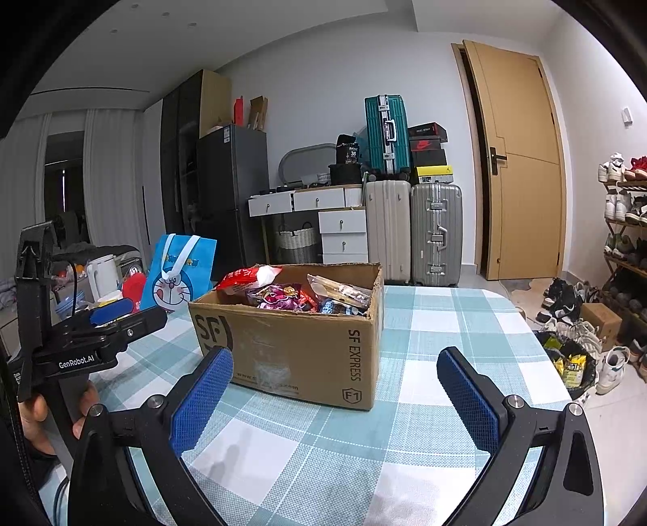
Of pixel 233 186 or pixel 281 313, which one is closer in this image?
pixel 281 313

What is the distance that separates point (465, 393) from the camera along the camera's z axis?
3.09 inches

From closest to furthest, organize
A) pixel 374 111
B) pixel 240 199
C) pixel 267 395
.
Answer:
1. pixel 267 395
2. pixel 374 111
3. pixel 240 199

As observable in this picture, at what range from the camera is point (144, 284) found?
779 millimetres

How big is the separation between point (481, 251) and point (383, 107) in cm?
198.9

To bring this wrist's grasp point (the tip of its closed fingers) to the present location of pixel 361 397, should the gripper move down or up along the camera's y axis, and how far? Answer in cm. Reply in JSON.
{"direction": "down", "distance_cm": 8.3}

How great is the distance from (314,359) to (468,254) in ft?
9.763

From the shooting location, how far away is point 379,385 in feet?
0.912

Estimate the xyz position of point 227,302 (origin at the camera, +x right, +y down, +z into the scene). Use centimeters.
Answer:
(-15.5, 3.3, 33.3)

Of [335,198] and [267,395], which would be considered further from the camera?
[335,198]

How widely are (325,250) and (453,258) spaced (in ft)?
3.953

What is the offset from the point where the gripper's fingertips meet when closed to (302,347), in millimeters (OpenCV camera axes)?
(-32, 27, 99)

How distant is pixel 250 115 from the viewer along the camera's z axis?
2.733 metres

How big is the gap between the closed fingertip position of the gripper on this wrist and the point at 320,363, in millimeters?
109

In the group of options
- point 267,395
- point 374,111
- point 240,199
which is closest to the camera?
point 267,395

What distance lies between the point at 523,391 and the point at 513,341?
0.123 m

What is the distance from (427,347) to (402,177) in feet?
6.754

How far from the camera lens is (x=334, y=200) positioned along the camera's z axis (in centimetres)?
219.1

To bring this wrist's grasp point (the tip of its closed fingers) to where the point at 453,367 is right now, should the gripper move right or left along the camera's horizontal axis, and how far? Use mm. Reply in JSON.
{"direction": "right", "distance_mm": 48}

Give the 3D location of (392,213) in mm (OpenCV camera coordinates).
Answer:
(493, -577, 2084)

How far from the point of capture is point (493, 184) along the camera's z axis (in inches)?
87.73

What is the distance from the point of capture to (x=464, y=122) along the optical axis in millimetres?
2225

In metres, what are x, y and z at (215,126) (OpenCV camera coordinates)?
(-1.621, -2.080, 2.602)

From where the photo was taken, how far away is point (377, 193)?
2058 millimetres

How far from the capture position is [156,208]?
10.116ft

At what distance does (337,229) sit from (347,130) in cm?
136.0
